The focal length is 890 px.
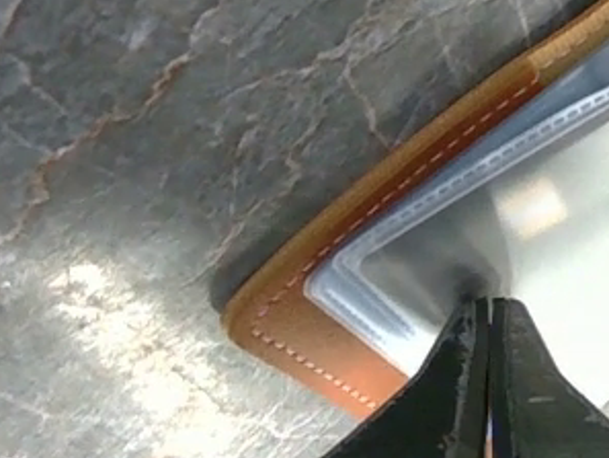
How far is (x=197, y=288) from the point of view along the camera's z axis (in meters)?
0.13

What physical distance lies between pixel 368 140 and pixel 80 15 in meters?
0.04

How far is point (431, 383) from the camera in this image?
0.339 feet

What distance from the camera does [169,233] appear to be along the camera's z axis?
0.389 ft

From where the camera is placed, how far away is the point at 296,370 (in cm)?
14.5

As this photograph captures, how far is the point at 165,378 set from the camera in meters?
0.14

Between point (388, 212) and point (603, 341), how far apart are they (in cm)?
6.1

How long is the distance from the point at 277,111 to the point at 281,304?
33 mm

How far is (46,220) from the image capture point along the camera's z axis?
11.0 centimetres

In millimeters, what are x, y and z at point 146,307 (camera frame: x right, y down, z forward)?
(-20, 10, 125)

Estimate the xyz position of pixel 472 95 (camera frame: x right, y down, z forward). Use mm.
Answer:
(24, -19, 125)

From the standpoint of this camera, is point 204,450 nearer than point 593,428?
No

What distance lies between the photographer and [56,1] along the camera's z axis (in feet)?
0.30

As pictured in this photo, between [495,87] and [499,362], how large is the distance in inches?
1.61

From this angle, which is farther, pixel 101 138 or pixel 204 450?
pixel 204 450

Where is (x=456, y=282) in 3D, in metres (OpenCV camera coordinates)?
(0.024, 0.009, 0.141)

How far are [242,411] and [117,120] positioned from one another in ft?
0.21

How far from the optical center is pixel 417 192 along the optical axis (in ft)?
0.43

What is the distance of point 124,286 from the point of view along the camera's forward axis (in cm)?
12.2

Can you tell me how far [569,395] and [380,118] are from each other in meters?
0.05
